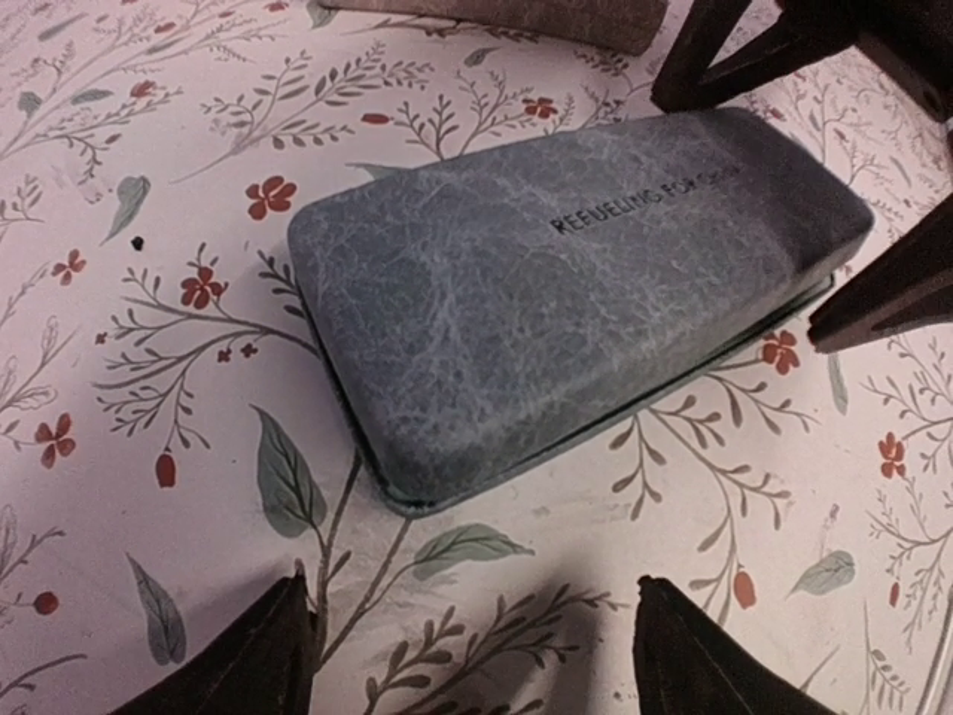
1. Teleop check — nudging the hand 0.8 cm forward, would it still be short of the blue-grey case at [504, 298]?
(a) Yes
(b) No
a
2. how far up or down should you move the gripper, in its own frame, to line up on the blue-grey case at [504, 298]?
(a) 5.8 cm down
(b) 5.8 cm up
b
3. What lateral offset do the fingertips have to make up to be aligned with the blue-grey case at [504, 298], in centimeters?
0.5 cm to the right
